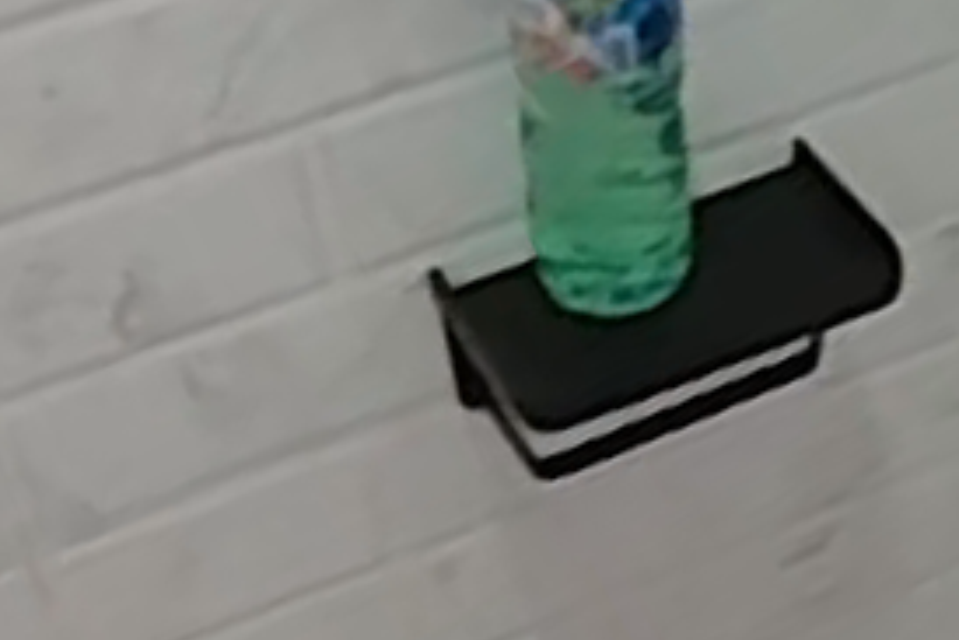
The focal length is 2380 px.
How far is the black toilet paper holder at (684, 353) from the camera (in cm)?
99.3
